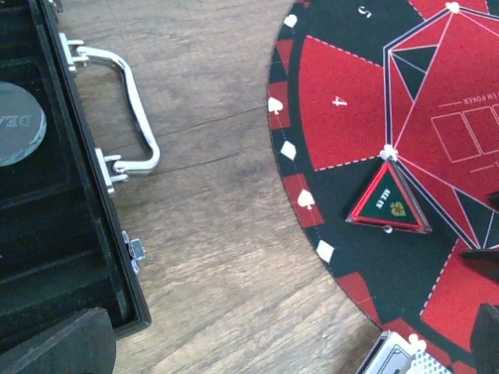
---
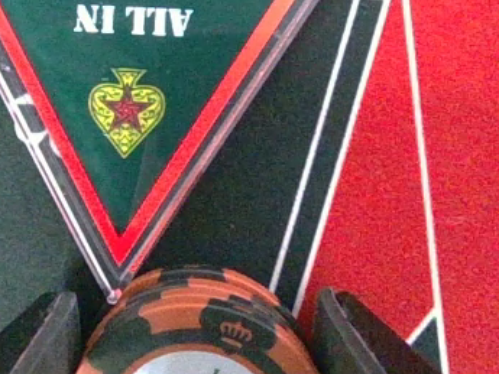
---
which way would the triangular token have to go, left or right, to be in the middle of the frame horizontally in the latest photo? right
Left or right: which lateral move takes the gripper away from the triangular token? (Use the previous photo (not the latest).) left
